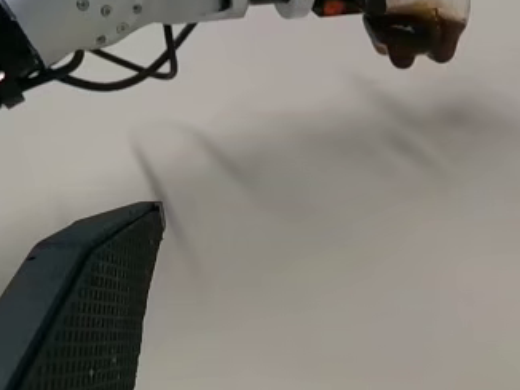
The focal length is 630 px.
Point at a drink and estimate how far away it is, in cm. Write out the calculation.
Pixel: (407, 32)
Endpoints: (374, 42), (465, 28)
Span in pixels = √((465 - 374)² + (42 - 28)²) = 92 px
Real span ≈ 6.1 cm
Distance from the camera = focal length × real span / span in pixels = 630 × 6.1 / 92 = 41.8 cm
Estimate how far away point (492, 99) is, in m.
0.453
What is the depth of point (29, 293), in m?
0.069
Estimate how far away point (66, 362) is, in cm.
6.6
